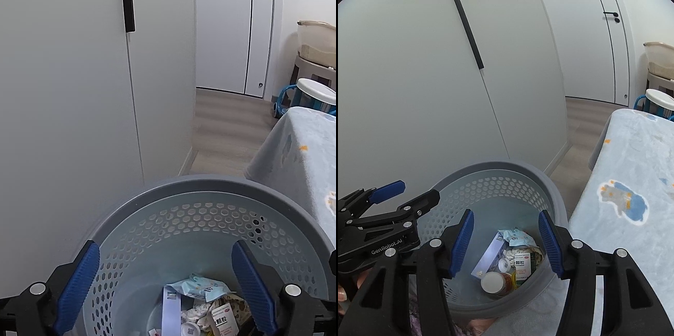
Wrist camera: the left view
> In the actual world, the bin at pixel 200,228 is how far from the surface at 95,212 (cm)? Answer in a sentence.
A string stretched from the bin at pixel 200,228 to the surface at 95,212 would measure 18.0 cm.
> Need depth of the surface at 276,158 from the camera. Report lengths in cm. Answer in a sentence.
The distance from the camera to the surface at 276,158 is 48.3 cm.
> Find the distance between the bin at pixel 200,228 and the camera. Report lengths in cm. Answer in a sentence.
The estimated depth of the bin at pixel 200,228 from the camera is 29.8 cm.
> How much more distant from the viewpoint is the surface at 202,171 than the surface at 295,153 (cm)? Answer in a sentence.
The distance from the camera to the surface at 202,171 minus the distance to the surface at 295,153 comes out to 62.8 cm.
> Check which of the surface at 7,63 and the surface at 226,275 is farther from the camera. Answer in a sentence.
Ranking the surface at 7,63 and the surface at 226,275 by depth, the farther comes out as the surface at 226,275.
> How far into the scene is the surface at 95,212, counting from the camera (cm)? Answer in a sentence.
The range from the camera to the surface at 95,212 is 35.6 cm.
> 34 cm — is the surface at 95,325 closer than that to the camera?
yes
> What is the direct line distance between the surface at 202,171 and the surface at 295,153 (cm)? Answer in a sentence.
The segment joining the surface at 202,171 and the surface at 295,153 has a length of 63.5 cm.
